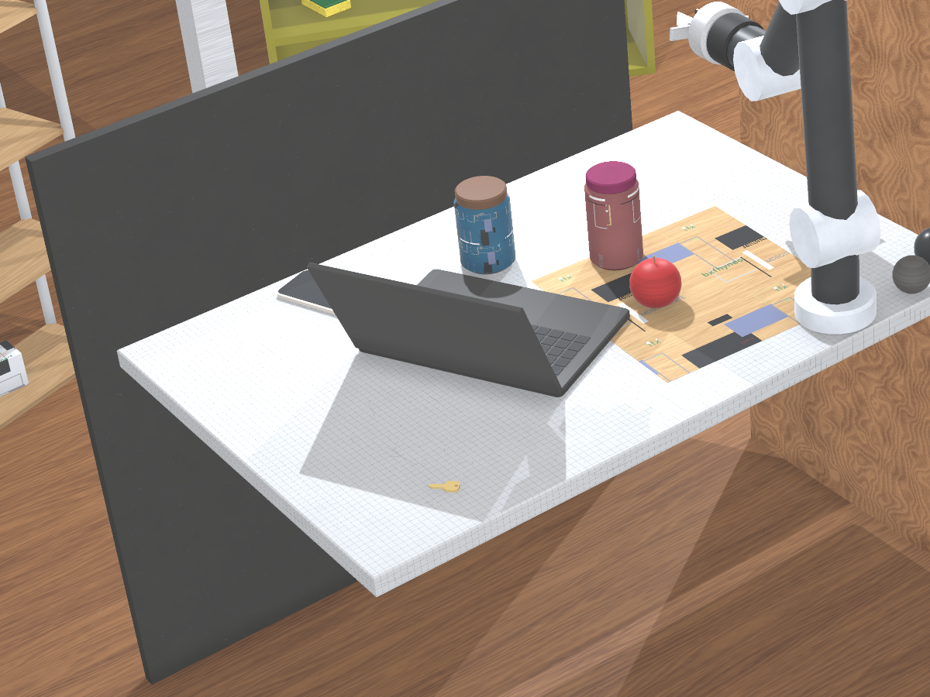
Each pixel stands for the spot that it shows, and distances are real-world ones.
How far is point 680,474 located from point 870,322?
0.962m

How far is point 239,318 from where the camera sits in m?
3.047

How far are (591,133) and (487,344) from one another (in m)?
0.849

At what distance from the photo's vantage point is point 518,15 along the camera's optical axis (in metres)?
3.347

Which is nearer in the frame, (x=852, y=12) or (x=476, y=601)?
(x=852, y=12)

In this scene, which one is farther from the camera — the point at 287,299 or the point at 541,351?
the point at 287,299

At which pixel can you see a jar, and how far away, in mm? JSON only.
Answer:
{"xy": [613, 215], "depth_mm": 3001}

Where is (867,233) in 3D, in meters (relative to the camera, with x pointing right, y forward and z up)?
(0.504, 2.813, 0.144)

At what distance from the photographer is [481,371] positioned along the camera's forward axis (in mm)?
2843

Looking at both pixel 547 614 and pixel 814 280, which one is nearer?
pixel 814 280

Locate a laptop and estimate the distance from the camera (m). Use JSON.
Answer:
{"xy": [473, 326], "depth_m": 2.743}

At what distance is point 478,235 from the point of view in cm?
304.0

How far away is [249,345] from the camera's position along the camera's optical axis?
9.805 ft

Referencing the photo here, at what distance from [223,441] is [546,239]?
599mm

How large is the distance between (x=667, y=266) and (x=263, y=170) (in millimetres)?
627

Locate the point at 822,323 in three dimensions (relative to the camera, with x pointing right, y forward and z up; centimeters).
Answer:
(45.6, 286.2, 3.2)

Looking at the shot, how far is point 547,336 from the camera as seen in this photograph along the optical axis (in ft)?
9.555

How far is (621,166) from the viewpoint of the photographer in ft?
9.900

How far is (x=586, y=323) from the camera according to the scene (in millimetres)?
2930
